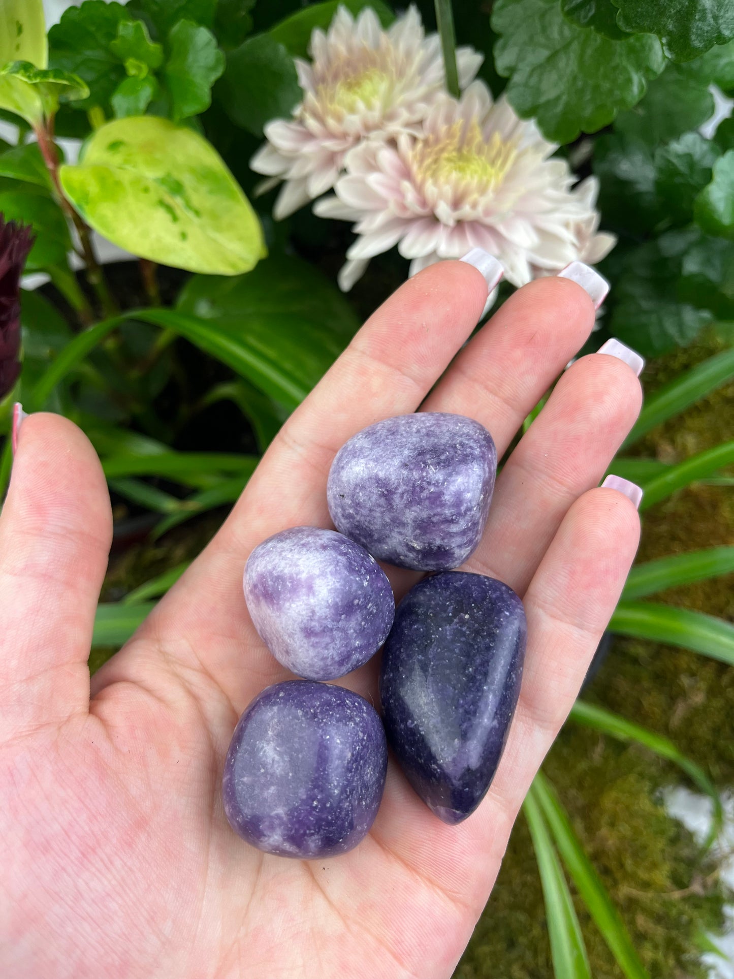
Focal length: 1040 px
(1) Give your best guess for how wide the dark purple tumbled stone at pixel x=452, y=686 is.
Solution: Around 28 millimeters
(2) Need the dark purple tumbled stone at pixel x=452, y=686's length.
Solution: Around 49 millimeters
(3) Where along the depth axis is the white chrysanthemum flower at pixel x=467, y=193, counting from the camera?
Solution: Around 231 millimeters
